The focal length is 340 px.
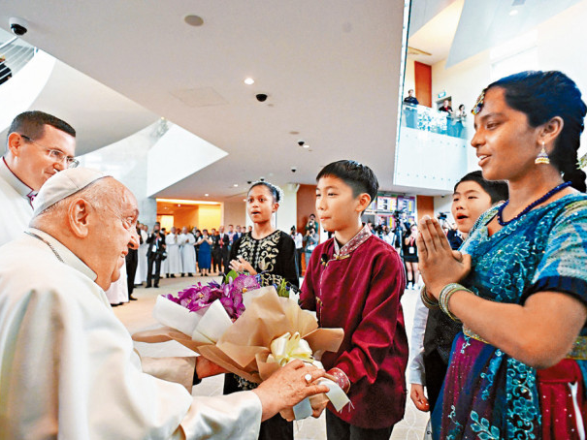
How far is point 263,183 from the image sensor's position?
2715 millimetres

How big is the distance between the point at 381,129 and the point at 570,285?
6.54 m

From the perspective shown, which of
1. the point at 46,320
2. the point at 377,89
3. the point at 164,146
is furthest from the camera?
the point at 164,146

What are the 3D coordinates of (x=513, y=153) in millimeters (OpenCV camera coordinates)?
(490, -148, 757)

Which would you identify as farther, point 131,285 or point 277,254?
point 131,285

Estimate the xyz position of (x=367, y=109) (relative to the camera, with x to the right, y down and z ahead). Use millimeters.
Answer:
(1235, -1857, 5714)

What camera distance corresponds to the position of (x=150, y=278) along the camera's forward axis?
9.86m

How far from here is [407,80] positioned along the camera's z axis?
15.9 metres

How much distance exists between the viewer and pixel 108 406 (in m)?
0.70

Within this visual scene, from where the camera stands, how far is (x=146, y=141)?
13561 millimetres

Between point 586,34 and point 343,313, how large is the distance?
1303cm

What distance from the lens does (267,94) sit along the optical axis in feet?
17.1

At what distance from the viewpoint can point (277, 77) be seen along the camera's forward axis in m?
4.64

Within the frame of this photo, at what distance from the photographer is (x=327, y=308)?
137 cm

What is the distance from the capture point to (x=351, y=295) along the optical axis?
4.33 ft

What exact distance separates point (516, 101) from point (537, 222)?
27 centimetres

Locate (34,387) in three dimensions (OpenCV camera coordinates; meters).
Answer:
(-0.51, 0.33, 0.68)

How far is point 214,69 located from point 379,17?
2143 mm

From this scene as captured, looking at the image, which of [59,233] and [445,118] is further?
[445,118]

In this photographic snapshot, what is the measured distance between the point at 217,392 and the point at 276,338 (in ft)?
7.66

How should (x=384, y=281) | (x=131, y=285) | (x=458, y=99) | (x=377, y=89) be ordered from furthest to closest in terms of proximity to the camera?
(x=458, y=99)
(x=131, y=285)
(x=377, y=89)
(x=384, y=281)

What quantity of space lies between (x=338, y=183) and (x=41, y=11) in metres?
3.58

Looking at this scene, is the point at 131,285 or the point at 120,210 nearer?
the point at 120,210
